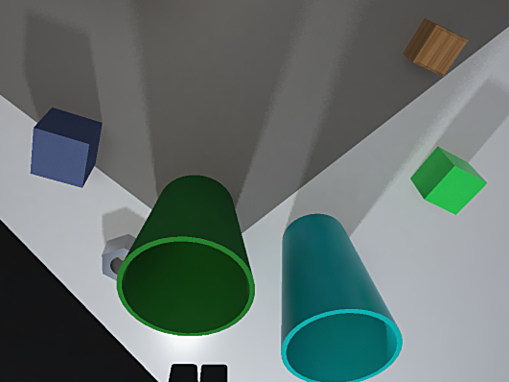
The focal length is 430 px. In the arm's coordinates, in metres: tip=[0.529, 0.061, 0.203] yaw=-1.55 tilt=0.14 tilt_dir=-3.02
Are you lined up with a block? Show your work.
Block: pixel (434, 47)
Going straight down, the gripper lands at: (218, 116)
Gap right in the picture ≈ 0.114 m
Gap up in the picture ≈ 0.045 m
Picture right, in the arm's axes = (cos(yaw), sin(yaw)) = (cos(-1.55), sin(-1.55)) = (0.021, -1.000)
Picture up, in the arm's axes = (-sin(yaw), cos(yaw)) = (1.000, 0.021)
Move = gap right × picture right + gap up × picture up = 0.114 × (0.021, -1.000) + 0.045 × (1.000, 0.021) = (0.047, -0.113) m
Target = tip + move = (0.529, 0.061) + (0.047, -0.113) = (0.576, -0.052) m
Length of the move = √(0.047² + (-0.113)²) = 0.122 m
Lined up (within 0.02 m)? 0.122 ≥ 0.02, so no
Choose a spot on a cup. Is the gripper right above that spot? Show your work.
Cup: pixel (327, 290)
Going straight down, the gripper lands at: (218, 116)
Gap right in the picture ≈ 0.061 m
Gap up in the picture ≈ -0.066 m
Picture right, in the arm's axes = (cos(yaw), sin(yaw)) = (cos(-1.55), sin(-1.55)) = (0.021, -1.000)
Picture up, in the arm's axes = (-sin(yaw), cos(yaw)) = (1.000, 0.021)
Move = gap right × picture right + gap up × picture up = 0.061 × (0.021, -1.000) + (-0.066) × (1.000, 0.021) = (-0.065, -0.062) m
Target = tip + move = (0.529, 0.061) + (-0.065, -0.062) = (0.464, -0.001) m
Length of the move = √((-0.065)² + (-0.062)²) = 0.090 m
Lined up (within 0.02 m)? 0.090 ≥ 0.02, so no
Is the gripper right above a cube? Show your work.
Cube: pixel (65, 147)
Going straight down, the gripper lands at: (218, 116)
Gap right in the picture ≈ -0.087 m
Gap up in the picture ≈ -0.006 m
Picture right, in the arm's axes = (cos(yaw), sin(yaw)) = (cos(-1.55), sin(-1.55)) = (0.021, -1.000)
Picture up, in the arm's axes = (-sin(yaw), cos(yaw)) = (1.000, 0.021)
Move = gap right × picture right + gap up × picture up = -0.087 × (0.021, -1.000) + (-0.006) × (1.000, 0.021) = (-0.008, 0.087) m
Target = tip + move = (0.529, 0.061) + (-0.008, 0.087) = (0.521, 0.148) m
Length of the move = √((-0.008)² + 0.087²) = 0.087 m
Lined up (within 0.02 m)? 0.087 ≥ 0.02, so no
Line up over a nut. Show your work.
Nut: pixel (114, 250)
Going straight down, the gripper lands at: (218, 116)
Gap right in the picture ≈ -0.077 m
Gap up in the picture ≈ -0.094 m
Picture right, in the arm's axes = (cos(yaw), sin(yaw)) = (cos(-1.55), sin(-1.55)) = (0.021, -1.000)
Picture up, in the arm's axes = (-sin(yaw), cos(yaw)) = (1.000, 0.021)
Move = gap right × picture right + gap up × picture up = -0.077 × (0.021, -1.000) + (-0.094) × (1.000, 0.021) = (-0.096, 0.075) m
Target = tip + move = (0.529, 0.061) + (-0.096, 0.075) = (0.433, 0.136) m
Length of the move = √((-0.096)² + 0.075²) = 0.122 m
Already lined up (within 0.02 m)? 0.122 ≥ 0.02, so no
